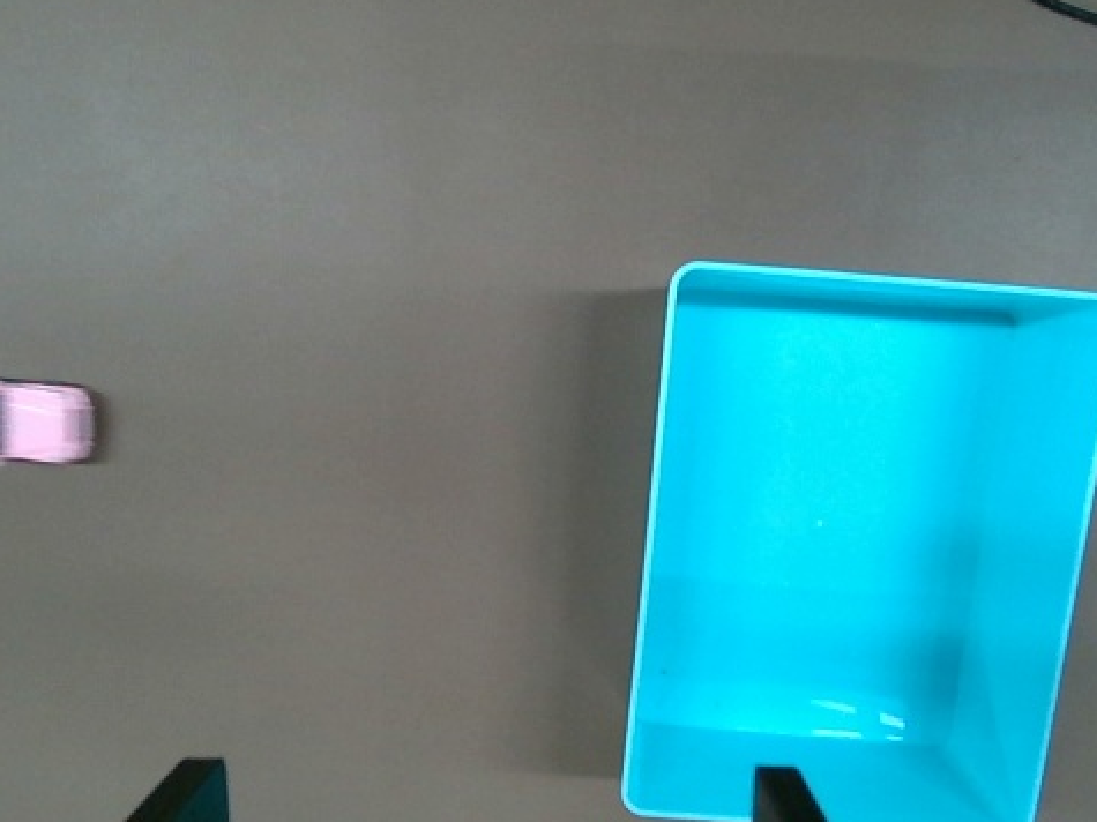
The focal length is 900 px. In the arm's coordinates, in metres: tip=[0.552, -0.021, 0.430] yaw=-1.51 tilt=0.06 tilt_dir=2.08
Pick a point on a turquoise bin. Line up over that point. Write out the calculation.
Turquoise bin: at (1049, 569)
Going straight down, the gripper lands at: (567, 461)
Offset right in the image ~ 0.268 m
Offset up in the image ~ -0.053 m
Image right, in the arm's axes = (cos(yaw), sin(yaw)) = (cos(-1.51), sin(-1.51)) = (0.061, -0.998)
Image up, in the arm's axes = (-sin(yaw), cos(yaw)) = (0.998, 0.061)
Move = offset right * image right + offset up * image up = 0.268 * (0.061, -0.998) + (-0.053) * (0.998, 0.061) = (-0.037, -0.271) m
Goal = tip + move = (0.552, -0.021) + (-0.037, -0.271) = (0.515, -0.292) m
Distance to move = sqrt((-0.037)**2 + (-0.271)**2) = 0.274 m
Lined up to begin with (within 0.02 m)? 0.274 >= 0.02, so no
